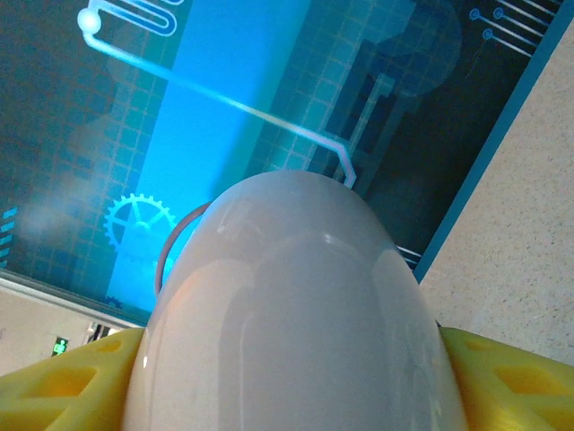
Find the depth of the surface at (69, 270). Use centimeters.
76.0 cm
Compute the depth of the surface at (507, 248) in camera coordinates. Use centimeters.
51.2 cm
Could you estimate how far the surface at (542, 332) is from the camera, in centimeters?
41.0 cm
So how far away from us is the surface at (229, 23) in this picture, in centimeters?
61.8 cm
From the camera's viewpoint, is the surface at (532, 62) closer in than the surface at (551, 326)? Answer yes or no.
no
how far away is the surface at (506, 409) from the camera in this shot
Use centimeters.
6.3 cm
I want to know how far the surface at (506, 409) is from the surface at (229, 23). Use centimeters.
68.9 cm
